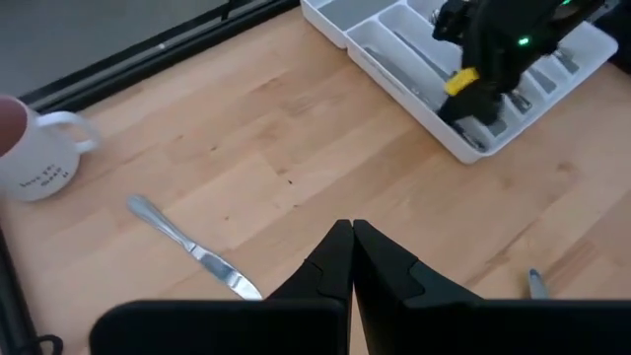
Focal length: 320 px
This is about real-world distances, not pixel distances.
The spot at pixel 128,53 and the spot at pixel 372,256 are 54.0 centimeters apart.
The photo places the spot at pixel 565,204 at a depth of 39.8 centimeters.
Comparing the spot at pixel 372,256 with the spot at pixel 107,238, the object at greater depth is the spot at pixel 107,238.
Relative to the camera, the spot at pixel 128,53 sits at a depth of 47.6 centimeters.
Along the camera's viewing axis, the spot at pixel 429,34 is 47.8 centimeters out.
